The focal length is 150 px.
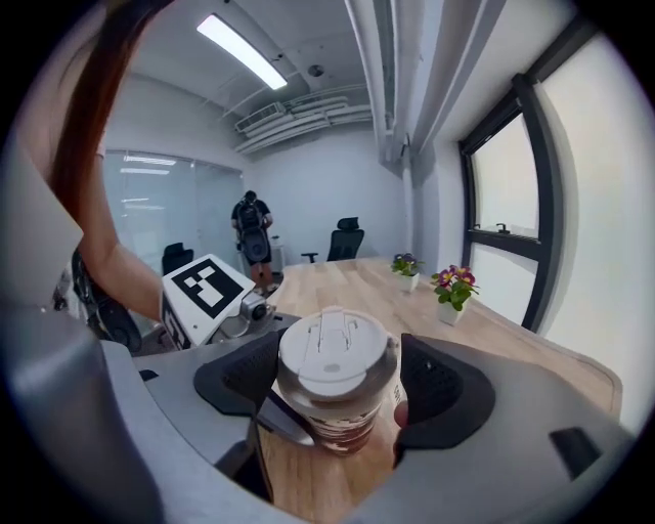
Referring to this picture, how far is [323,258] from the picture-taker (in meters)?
2.956

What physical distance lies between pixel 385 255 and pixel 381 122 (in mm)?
1959

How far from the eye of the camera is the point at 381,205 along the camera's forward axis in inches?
96.31

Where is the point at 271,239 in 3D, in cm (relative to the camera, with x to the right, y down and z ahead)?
(-131.0, -43.5, 309.0)

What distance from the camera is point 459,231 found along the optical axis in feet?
4.029

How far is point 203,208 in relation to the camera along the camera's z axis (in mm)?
2179

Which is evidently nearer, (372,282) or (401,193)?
(372,282)

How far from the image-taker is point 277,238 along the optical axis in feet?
10.043

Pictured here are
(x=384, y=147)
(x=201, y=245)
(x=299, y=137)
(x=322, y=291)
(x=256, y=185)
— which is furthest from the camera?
(x=256, y=185)

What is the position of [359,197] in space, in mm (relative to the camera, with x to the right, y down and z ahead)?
(436, -1092, 2516)

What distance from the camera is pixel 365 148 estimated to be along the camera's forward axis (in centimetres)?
228.6

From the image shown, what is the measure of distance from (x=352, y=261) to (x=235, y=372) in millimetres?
1114

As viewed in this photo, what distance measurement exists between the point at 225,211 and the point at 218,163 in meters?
0.964

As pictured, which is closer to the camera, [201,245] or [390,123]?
[390,123]

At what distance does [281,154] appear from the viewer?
272.0cm

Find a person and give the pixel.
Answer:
(250, 227)

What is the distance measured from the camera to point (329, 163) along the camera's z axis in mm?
2518

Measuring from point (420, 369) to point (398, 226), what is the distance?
2.670m
